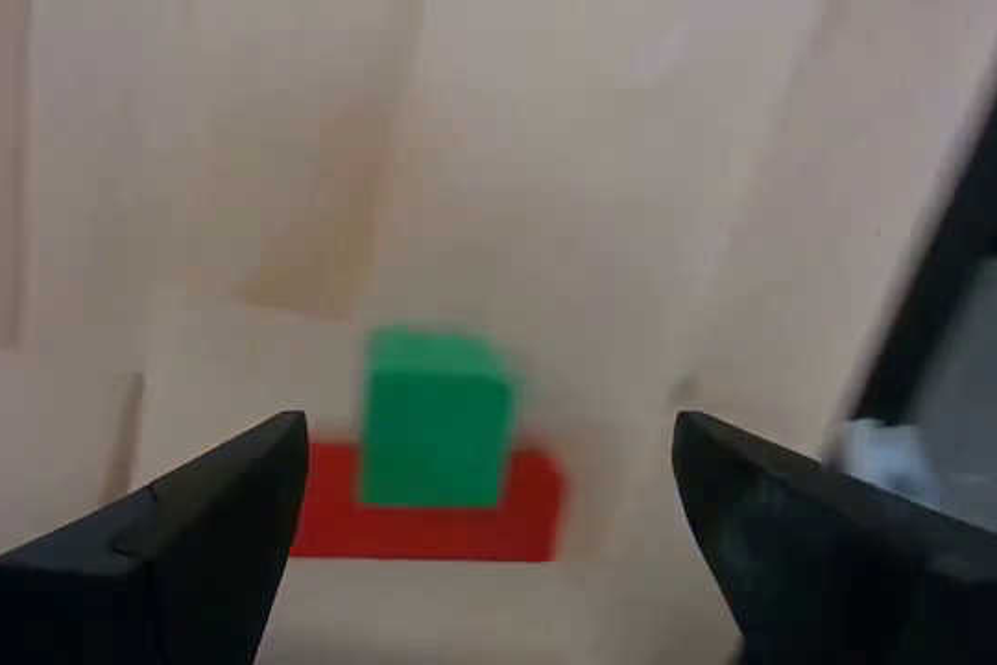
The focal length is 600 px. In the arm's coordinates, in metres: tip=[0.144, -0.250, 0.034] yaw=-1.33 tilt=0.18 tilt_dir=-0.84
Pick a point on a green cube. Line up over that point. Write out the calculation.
Green cube: at (436, 416)
Going straight down, the gripper lands at: (467, 390)
Gap right in the picture ~ -0.007 m
Gap up in the picture ~ -0.005 m
Picture right, in the arm's axes = (cos(yaw), sin(yaw)) = (cos(-1.33), sin(-1.33)) = (0.238, -0.971)
Picture up, in the arm's axes = (-sin(yaw), cos(yaw)) = (0.971, 0.238)
Move = gap right * picture right + gap up * picture up = -0.007 * (0.238, -0.971) + (-0.005) * (0.971, 0.238) = (-0.007, 0.006) m
New position = tip + move = (0.144, -0.250) + (-0.007, 0.006) = (0.137, -0.244) m
Length of the move = sqrt((-0.007)**2 + 0.006**2) = 0.009 m
Already lined up (within 0.02 m)? 0.009 < 0.02, so yes
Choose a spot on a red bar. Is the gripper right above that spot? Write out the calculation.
Red bar: at (530, 527)
Going straight down, the gripper lands at: (467, 390)
Gap right in the picture ~ 0.023 m
Gap up in the picture ~ -0.051 m
Picture right, in the arm's axes = (cos(yaw), sin(yaw)) = (cos(-1.33), sin(-1.33)) = (0.238, -0.971)
Picture up, in the arm's axes = (-sin(yaw), cos(yaw)) = (0.971, 0.238)
Move = gap right * picture right + gap up * picture up = 0.023 * (0.238, -0.971) + (-0.051) * (0.971, 0.238) = (-0.044, -0.034) m
New position = tip + move = (0.144, -0.250) + (-0.044, -0.034) = (0.100, -0.284) m
Length of the move = sqrt((-0.044)**2 + (-0.034)**2) = 0.056 m
Lined up (within 0.02 m)? 0.056 >= 0.02, so no
